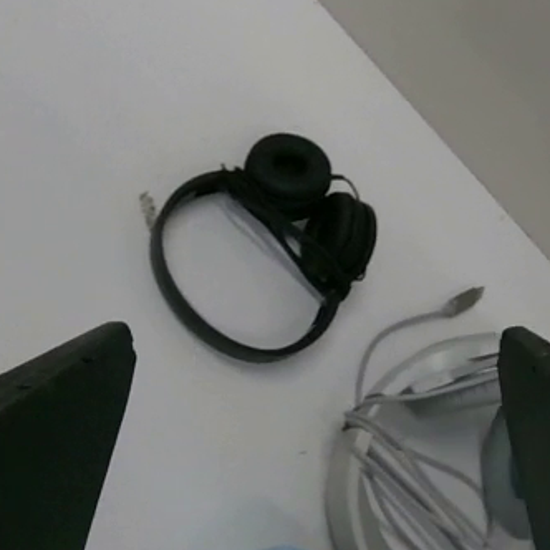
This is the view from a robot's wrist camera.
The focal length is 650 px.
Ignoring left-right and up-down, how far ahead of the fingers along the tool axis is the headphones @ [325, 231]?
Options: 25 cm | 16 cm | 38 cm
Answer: 25 cm
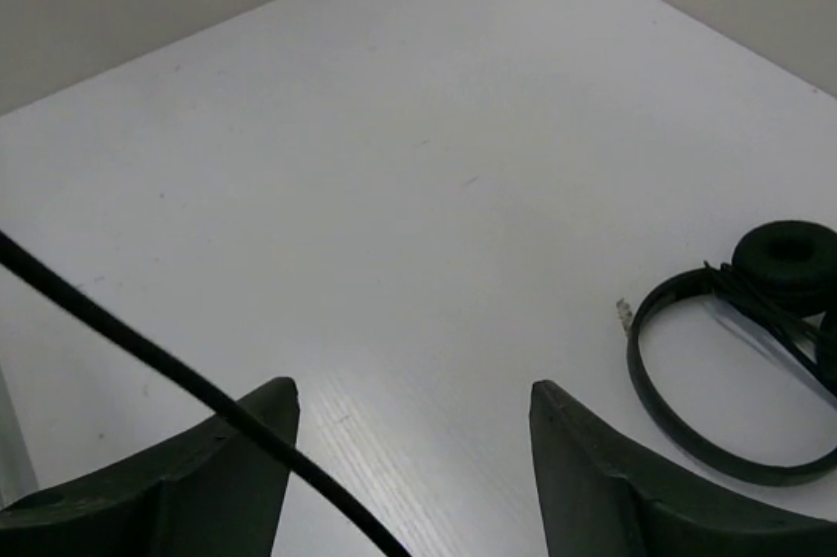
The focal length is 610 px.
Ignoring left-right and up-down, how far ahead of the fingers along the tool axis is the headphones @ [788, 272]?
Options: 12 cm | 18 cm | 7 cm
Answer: 18 cm
